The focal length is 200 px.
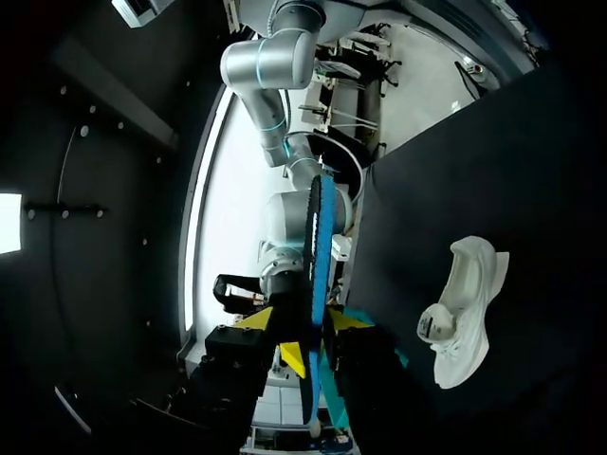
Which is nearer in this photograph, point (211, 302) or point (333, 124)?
point (333, 124)

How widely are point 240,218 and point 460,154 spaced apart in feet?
10.206

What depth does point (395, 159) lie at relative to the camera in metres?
0.664

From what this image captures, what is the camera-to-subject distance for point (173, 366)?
260.3 cm

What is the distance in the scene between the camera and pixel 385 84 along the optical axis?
225.9 centimetres

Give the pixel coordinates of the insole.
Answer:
(321, 245)

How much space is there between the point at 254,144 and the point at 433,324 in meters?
3.418

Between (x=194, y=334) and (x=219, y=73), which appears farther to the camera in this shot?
(x=194, y=334)

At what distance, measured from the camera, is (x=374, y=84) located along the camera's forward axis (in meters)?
2.707

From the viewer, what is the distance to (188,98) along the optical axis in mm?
2496

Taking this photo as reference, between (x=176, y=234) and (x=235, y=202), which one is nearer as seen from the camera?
(x=176, y=234)

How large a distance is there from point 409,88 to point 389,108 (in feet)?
1.773

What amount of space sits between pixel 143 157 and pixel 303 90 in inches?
117.87

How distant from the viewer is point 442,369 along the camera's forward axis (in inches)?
9.14

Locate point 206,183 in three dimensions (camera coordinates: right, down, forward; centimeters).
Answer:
(-159.7, -81.9, 301.1)

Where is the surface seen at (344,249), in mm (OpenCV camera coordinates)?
(534, 217, 2457)

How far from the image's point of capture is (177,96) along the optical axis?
7.499ft

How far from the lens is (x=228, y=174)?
10.104 ft
